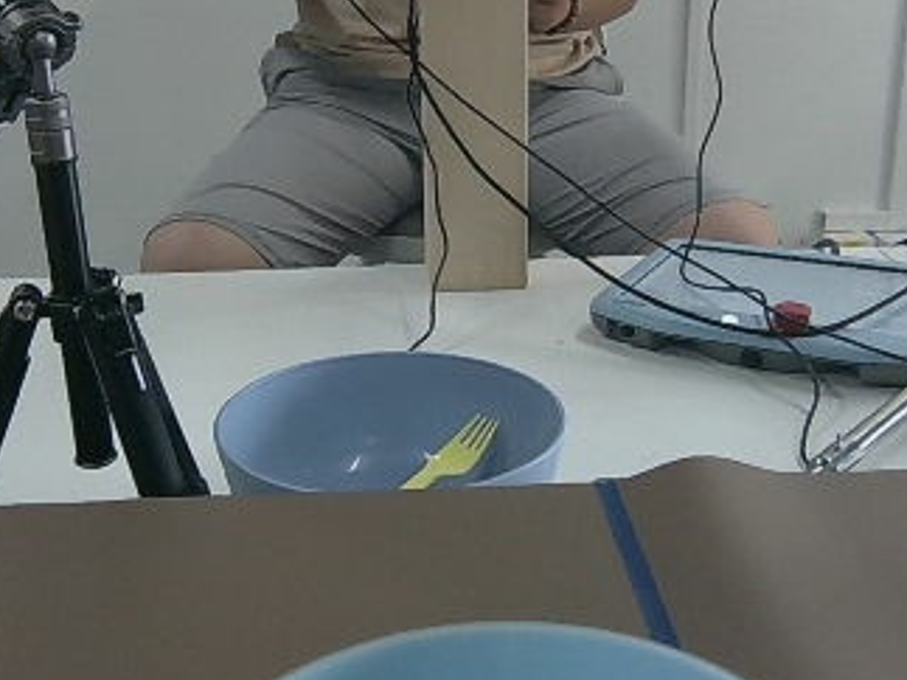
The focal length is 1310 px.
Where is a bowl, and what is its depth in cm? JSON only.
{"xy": [355, 422], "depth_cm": 79.7}
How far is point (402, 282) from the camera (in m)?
1.242
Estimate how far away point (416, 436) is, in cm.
79.8
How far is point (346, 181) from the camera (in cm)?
145.5
